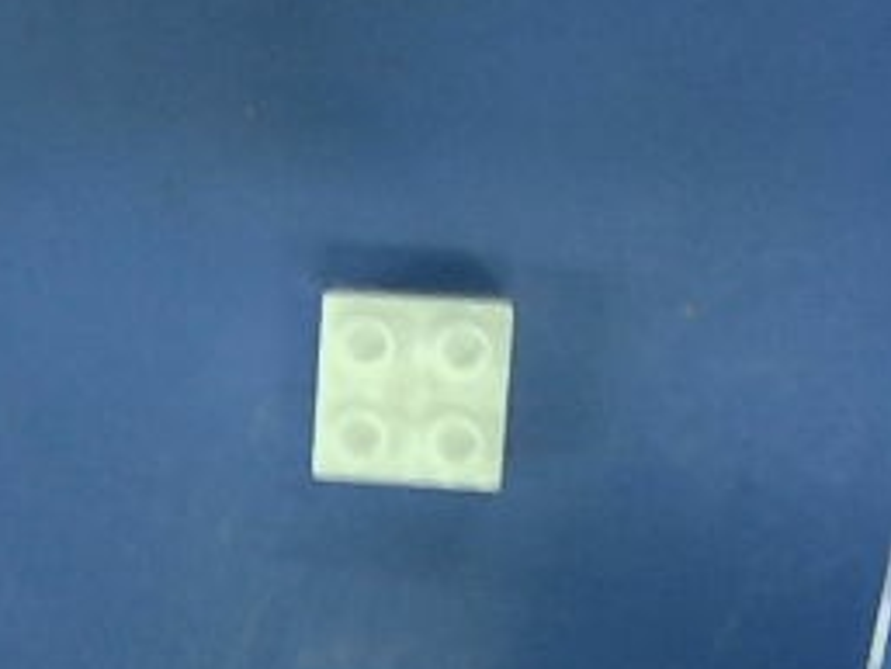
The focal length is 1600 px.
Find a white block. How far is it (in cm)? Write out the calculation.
Location: (410, 365)
Edges: (316, 384), (506, 396)
Size in pixels = sqrt((506 - 316)^2 + (396 - 384)^2) = 190 px
True size: about 3.3 cm
Distance = focal length * true size / size in pixels = 1600 * 3.3 / 190 = 27.8 cm
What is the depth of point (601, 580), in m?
0.299
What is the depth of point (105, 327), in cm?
29.8
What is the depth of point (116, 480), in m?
0.301
